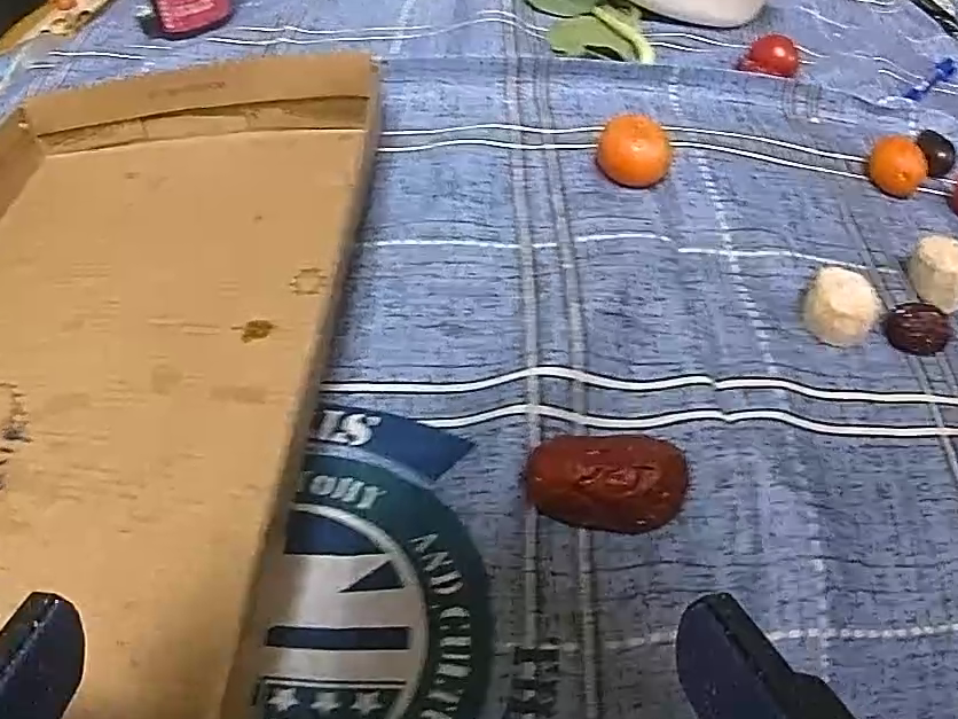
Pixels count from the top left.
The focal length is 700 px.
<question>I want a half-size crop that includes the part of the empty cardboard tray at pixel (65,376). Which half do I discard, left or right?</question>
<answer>right</answer>
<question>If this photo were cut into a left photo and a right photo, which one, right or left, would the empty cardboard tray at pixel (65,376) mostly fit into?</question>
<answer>left</answer>
